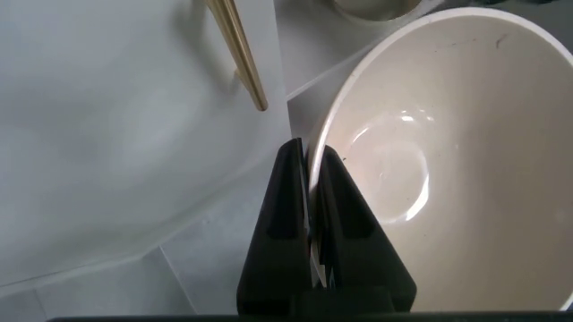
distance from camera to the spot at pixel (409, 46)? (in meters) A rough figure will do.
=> 0.12 meters
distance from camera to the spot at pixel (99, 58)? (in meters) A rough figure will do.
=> 0.15 meters
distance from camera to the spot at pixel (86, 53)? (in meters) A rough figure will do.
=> 0.14 meters
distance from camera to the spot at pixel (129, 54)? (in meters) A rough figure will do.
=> 0.16 meters
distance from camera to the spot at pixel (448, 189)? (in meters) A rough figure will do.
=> 0.17 meters
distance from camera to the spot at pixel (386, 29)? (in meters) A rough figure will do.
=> 0.42 meters
